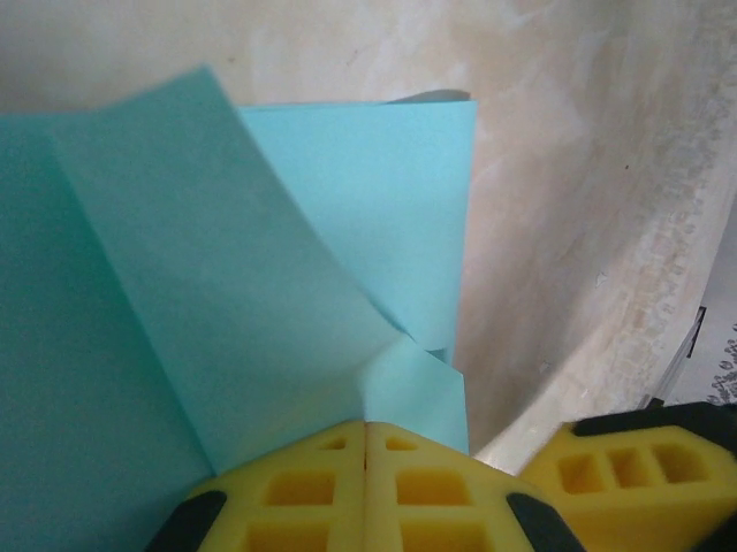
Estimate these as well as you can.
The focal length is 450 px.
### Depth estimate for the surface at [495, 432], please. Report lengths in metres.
0.154 metres

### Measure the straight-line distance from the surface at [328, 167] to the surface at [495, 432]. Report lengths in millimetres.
121 millimetres

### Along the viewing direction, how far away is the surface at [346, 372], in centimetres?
8.4 centimetres

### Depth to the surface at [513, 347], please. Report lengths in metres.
0.143 metres

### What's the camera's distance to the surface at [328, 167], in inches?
2.7 inches

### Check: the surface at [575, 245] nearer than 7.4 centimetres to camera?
no

